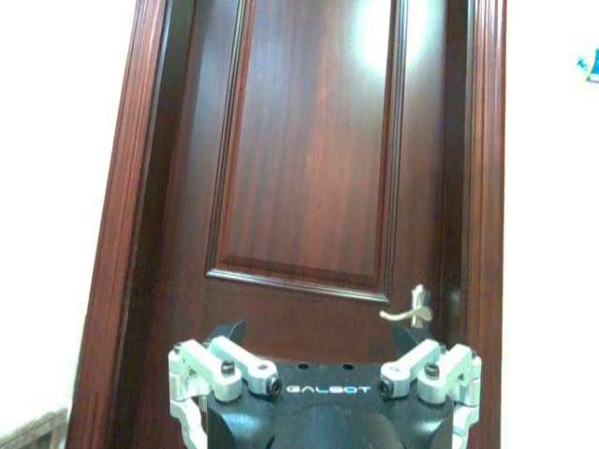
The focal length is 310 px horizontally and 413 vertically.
What depth does the camera see the spot at <215, 181> at, in cm? Return JSON. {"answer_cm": 73.8}
how far between the spot at <539, 316> and the spot at <412, 43>
(Unit: cm) Return JSON. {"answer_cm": 55.7}
Give me the range from the camera to the spot at <85, 51>. (Unit: cm) Return JSON. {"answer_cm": 68.3}
Distance from the spot at <484, 241> to the spot at <215, 181>, in cm? Return JSON. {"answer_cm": 60.3}
How far away from the viewer does the spot at <412, 43> sit, in cm? Return JSON. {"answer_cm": 78.1}
Looking at this photo, what's the depth of the spot at <131, 313>, in cm? Return JSON. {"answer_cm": 62.8}
the spot at <195, 332> further than 90 cm from cam
Return JSON. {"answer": false}
